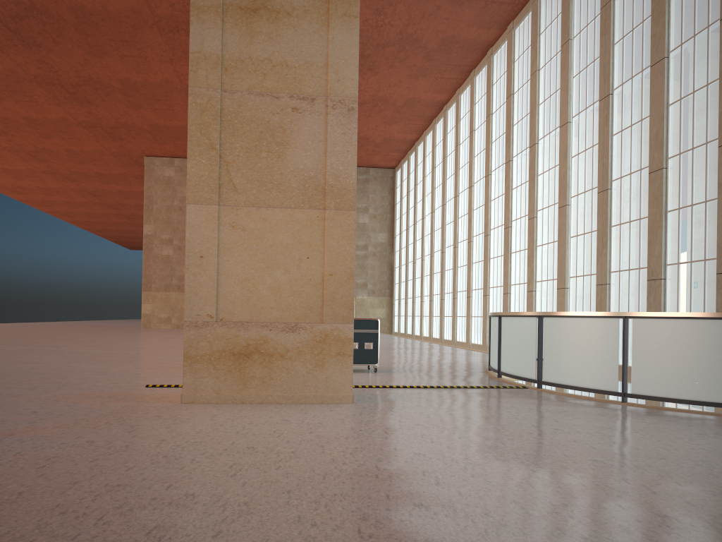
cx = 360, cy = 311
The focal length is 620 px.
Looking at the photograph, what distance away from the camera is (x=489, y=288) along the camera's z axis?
118 ft

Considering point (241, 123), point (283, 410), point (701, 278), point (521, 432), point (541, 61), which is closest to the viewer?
point (521, 432)

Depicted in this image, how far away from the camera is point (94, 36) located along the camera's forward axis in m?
35.7

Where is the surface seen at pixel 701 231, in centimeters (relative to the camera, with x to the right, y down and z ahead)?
(986, -234, 1805)

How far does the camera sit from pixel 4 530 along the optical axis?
450 cm

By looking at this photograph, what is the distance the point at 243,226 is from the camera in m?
11.2

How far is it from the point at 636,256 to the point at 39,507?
20556 millimetres

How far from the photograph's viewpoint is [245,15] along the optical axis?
11204mm

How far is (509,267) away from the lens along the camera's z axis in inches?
1292

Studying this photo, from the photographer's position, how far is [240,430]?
852cm

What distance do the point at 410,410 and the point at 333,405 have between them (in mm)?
1399

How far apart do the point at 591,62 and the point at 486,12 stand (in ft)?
31.4

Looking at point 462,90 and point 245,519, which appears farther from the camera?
point 462,90

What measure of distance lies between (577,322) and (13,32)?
3667cm

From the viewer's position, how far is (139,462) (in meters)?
6.61

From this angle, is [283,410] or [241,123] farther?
[241,123]

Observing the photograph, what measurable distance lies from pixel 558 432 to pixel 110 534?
6.35 metres

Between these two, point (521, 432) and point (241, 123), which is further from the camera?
point (241, 123)

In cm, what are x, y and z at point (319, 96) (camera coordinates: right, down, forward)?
(-76, -393, 1137)

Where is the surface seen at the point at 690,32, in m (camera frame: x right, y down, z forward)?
(9.89, -8.39, 18.73)

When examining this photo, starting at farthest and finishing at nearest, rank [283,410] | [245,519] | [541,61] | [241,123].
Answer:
1. [541,61]
2. [241,123]
3. [283,410]
4. [245,519]

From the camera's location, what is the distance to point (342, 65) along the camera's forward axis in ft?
37.4

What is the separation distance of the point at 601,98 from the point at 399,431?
19792 millimetres
